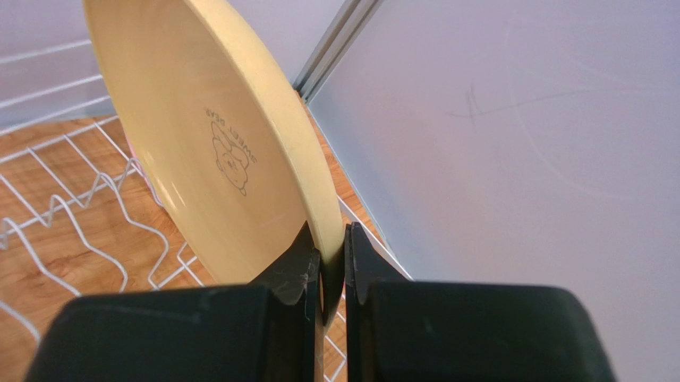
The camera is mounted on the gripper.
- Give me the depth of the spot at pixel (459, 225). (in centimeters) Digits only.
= 46.7
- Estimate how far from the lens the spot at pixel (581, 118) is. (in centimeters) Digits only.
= 33.8
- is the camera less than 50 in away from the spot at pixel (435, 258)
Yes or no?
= Yes
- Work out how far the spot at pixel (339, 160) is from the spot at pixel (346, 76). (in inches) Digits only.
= 5.3
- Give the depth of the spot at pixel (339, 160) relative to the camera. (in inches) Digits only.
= 22.6
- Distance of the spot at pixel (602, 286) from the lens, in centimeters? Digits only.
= 36.7
